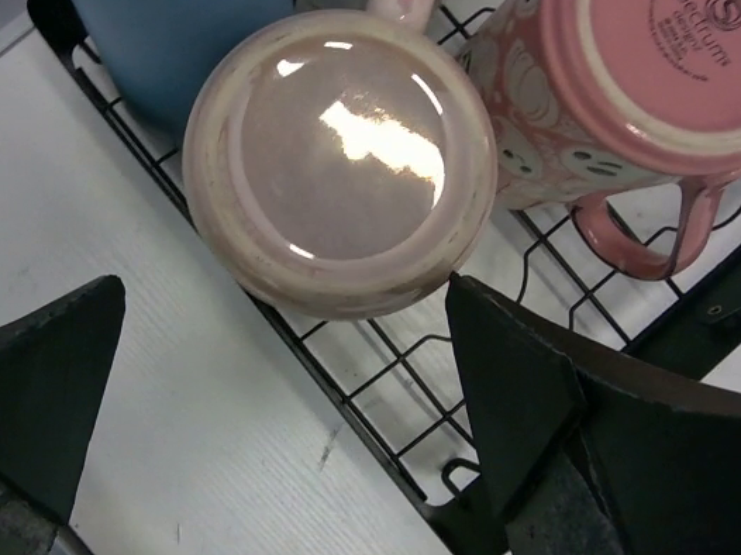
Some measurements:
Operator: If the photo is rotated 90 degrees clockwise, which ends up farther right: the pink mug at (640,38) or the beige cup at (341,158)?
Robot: The pink mug.
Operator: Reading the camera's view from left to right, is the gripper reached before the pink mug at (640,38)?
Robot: Yes.
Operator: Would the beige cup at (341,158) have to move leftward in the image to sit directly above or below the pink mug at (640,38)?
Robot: No.
